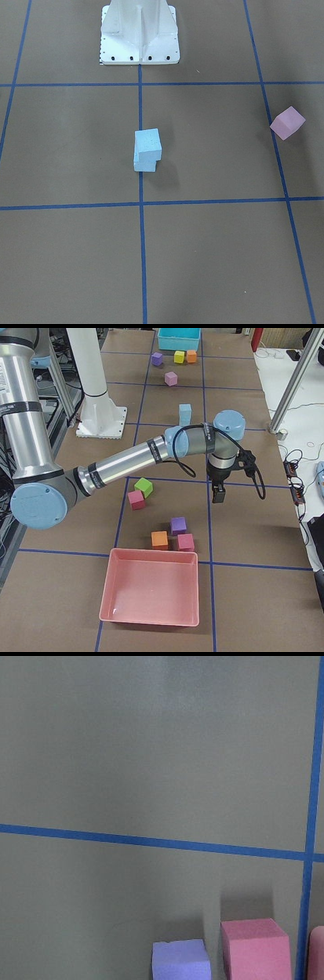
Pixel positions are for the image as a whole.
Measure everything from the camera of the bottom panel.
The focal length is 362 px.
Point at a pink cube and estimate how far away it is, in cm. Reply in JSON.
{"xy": [256, 948], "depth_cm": 36.3}
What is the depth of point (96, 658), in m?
0.442
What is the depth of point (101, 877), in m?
0.433
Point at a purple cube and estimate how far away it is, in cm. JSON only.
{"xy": [181, 960], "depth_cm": 37.4}
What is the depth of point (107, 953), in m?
0.429
